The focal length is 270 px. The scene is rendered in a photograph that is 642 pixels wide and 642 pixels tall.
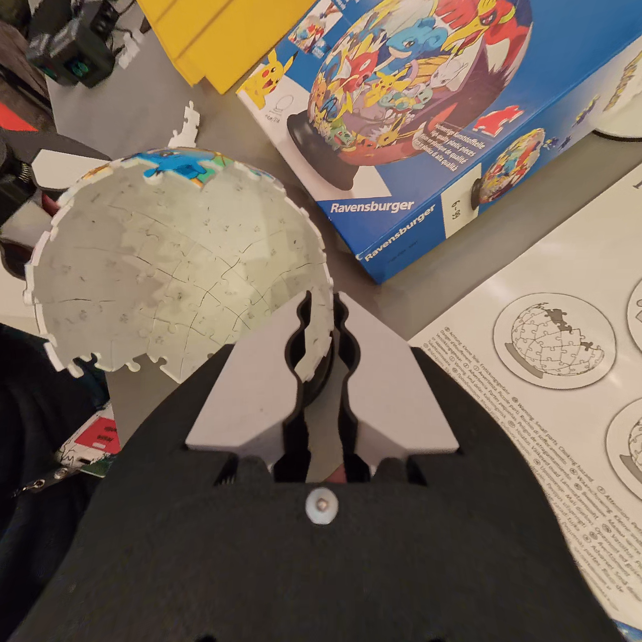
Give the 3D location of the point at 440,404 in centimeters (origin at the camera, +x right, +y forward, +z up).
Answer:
(3.3, 7.4, -2.3)

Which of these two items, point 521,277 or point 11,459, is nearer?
point 521,277

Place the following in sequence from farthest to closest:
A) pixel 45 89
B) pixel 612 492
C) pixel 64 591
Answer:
pixel 45 89 → pixel 612 492 → pixel 64 591

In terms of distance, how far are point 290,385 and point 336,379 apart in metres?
0.107

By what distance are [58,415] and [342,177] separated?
367 mm

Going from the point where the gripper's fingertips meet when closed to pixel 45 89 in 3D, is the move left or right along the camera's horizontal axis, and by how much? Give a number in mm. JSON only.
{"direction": "left", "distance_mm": 1425}

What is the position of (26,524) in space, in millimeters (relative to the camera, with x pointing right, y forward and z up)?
(-236, 216, -164)

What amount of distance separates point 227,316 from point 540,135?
0.666 ft

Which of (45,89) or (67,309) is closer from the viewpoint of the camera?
(67,309)

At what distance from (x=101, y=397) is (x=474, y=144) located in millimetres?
425

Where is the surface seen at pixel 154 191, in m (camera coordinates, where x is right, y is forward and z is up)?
(-0.079, 0.128, 0.062)

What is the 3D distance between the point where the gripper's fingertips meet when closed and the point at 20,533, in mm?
304

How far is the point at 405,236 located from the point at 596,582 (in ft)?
0.580

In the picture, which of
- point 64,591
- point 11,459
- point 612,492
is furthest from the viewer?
point 11,459

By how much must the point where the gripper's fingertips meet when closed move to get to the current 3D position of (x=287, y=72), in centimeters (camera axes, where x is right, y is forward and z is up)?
(-2.5, 4.2, 16.5)

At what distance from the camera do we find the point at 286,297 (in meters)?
0.189

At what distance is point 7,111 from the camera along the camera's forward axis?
67.75 inches

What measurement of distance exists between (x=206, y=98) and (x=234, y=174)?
0.290 metres

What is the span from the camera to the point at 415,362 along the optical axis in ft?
0.289

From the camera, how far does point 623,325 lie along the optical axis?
0.426 feet

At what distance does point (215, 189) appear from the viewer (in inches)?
5.38

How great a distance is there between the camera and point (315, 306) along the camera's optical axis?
15.4 cm

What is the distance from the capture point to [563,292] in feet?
0.467

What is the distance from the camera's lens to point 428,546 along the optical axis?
4.5cm

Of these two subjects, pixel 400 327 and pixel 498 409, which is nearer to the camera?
pixel 498 409

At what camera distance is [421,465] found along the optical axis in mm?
60

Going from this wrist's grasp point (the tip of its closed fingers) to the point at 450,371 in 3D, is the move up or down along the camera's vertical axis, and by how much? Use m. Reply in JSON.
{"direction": "down", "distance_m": 0.044}
